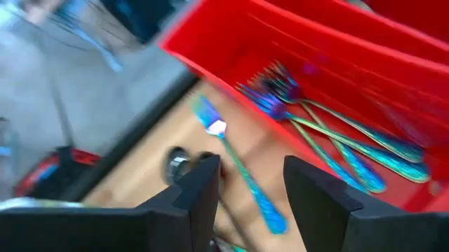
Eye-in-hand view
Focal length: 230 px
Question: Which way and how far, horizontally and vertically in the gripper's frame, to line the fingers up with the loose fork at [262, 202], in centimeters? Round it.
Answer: right by 3 centimeters and down by 11 centimeters

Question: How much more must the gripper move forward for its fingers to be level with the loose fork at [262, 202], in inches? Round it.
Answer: approximately 4 inches

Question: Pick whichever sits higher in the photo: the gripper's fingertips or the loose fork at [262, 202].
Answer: the gripper's fingertips

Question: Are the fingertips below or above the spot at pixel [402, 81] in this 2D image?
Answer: below

